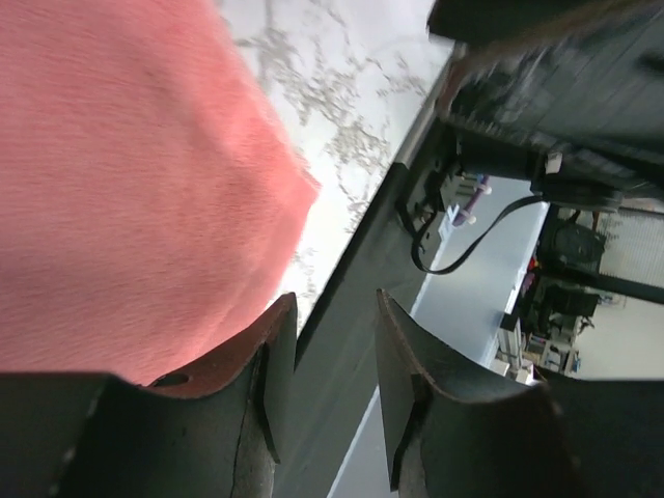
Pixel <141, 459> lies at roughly 1.5 inches from the camera.
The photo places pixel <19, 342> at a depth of 4.3 inches.
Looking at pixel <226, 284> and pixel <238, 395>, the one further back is pixel <226, 284>.
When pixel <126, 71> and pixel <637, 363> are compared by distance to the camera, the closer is pixel <126, 71>.
